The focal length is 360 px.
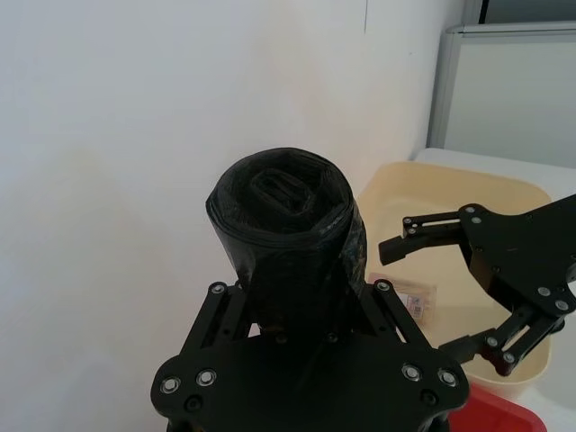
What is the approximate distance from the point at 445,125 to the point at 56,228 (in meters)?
0.87

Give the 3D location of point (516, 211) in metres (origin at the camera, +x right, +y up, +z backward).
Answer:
(0.366, 0.008, -0.562)

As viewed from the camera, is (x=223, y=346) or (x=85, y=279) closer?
(x=223, y=346)

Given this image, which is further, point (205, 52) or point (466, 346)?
point (205, 52)

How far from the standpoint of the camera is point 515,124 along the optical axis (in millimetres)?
782

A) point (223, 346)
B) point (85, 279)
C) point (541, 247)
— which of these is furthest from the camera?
point (541, 247)

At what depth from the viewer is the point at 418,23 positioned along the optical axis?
23.82 inches

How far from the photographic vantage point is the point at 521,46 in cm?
72.1

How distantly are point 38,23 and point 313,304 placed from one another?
0.15 m

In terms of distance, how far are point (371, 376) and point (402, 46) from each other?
578 mm

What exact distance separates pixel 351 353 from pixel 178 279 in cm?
15.5

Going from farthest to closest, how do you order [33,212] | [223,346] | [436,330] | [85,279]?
[436,330] → [85,279] → [33,212] → [223,346]

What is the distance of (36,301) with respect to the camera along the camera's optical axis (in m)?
0.16

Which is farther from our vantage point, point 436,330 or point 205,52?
point 436,330

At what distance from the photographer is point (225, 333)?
134mm

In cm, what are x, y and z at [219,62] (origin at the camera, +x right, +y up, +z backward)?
(-4.4, 10.1, -23.0)

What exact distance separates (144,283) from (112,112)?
0.10m

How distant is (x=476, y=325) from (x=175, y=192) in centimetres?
40.4

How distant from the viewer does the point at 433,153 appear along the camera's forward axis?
2.608 feet

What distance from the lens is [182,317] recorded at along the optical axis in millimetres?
248

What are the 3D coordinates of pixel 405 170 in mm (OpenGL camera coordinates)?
(206, 81, -616)

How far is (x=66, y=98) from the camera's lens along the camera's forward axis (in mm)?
155

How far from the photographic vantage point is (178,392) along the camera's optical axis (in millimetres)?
102
